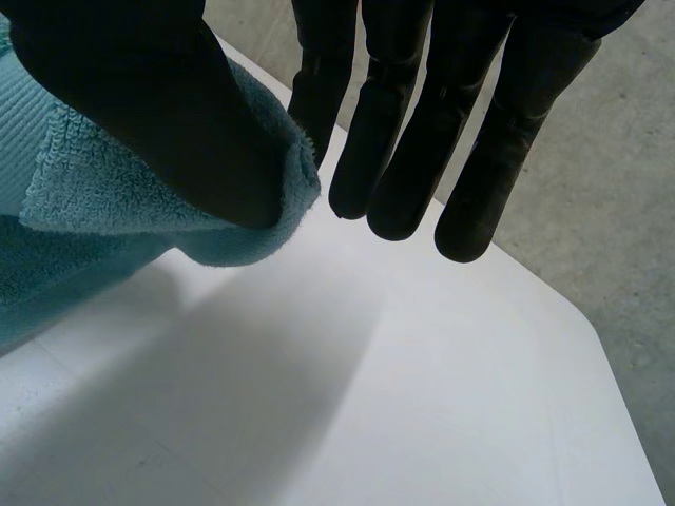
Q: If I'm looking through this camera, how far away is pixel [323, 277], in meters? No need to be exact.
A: 0.31 meters.
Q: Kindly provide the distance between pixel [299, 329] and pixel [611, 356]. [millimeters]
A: 605 millimeters.
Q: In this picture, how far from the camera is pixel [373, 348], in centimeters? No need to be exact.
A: 28 centimeters.
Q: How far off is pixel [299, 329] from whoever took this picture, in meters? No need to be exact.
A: 0.26 meters.
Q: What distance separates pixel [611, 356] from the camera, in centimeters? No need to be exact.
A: 64 centimeters.
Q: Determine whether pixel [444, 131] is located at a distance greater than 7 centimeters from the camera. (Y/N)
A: Y.
